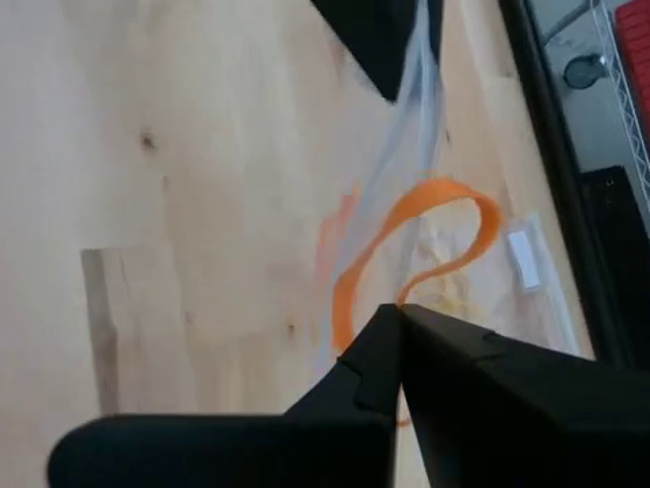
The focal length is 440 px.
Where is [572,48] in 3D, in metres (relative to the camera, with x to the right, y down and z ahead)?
(0.876, -0.694, 1.490)

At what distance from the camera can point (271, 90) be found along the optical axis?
0.290 meters

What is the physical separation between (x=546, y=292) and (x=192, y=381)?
27.5 cm

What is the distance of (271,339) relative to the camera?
0.254 meters

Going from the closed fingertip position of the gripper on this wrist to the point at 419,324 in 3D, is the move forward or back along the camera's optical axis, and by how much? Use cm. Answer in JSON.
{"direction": "back", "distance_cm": 2.0}

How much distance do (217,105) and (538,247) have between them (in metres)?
0.269

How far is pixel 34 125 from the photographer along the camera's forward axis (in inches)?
9.19

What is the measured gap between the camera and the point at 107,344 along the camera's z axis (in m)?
0.224

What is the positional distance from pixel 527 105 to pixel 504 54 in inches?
2.01

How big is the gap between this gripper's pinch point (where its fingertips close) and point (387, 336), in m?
0.024

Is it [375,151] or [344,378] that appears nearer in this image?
[344,378]

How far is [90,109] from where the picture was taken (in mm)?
245

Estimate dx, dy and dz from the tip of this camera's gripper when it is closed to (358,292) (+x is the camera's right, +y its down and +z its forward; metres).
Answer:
(0.004, 0.012, 0.174)

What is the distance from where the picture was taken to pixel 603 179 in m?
0.644

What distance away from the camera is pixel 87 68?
25.0 centimetres

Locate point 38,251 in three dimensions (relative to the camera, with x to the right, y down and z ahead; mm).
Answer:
(-139, 4, 222)

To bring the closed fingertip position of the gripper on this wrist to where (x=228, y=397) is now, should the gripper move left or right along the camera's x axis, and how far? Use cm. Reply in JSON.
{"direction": "left", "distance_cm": 7.0}

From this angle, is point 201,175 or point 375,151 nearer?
point 201,175

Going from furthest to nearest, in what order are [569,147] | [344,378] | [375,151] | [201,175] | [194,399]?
1. [569,147]
2. [375,151]
3. [201,175]
4. [194,399]
5. [344,378]

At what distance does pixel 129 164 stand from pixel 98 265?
5.7cm

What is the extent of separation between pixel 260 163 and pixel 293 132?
3.3cm

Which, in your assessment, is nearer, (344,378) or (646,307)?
(344,378)

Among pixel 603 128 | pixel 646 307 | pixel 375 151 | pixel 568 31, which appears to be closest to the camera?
pixel 375 151

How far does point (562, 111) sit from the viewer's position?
37.4cm

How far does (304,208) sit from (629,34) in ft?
4.002

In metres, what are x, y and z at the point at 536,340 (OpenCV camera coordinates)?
(0.165, 0.076, 0.330)

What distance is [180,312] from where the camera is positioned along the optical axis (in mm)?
240
